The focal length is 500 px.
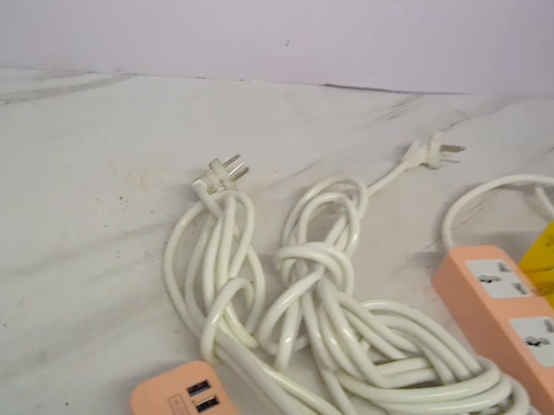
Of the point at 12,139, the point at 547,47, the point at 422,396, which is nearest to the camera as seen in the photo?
the point at 422,396

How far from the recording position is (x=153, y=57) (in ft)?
1.84

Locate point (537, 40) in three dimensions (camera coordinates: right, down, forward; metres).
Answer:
(0.324, -0.201, 0.677)

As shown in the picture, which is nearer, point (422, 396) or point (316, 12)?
point (422, 396)

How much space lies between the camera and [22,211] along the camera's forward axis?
36.8cm

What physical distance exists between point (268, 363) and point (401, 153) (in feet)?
1.02

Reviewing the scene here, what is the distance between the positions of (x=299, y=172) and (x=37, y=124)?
261 mm

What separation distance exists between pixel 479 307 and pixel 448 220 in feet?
0.35

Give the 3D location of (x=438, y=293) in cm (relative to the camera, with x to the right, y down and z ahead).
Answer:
(12.0, 6.0, 40.7)

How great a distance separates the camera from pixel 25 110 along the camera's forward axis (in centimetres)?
47.0

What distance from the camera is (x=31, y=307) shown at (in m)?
0.31

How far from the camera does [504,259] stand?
41.1cm

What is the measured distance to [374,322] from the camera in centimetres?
33.1

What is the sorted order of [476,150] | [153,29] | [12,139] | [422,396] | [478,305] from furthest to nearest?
[476,150]
[153,29]
[12,139]
[478,305]
[422,396]

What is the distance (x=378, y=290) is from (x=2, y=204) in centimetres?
30.0

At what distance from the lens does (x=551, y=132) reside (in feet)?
2.17

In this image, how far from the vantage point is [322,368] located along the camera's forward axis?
12.33 inches

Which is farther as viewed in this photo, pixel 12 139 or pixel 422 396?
pixel 12 139

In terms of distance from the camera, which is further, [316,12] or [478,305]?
[316,12]

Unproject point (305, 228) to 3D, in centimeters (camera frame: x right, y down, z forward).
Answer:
(1.9, 1.5, 39.7)

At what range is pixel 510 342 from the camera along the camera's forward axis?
1.160 feet

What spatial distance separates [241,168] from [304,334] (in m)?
0.15

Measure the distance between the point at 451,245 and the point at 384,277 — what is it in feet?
0.25
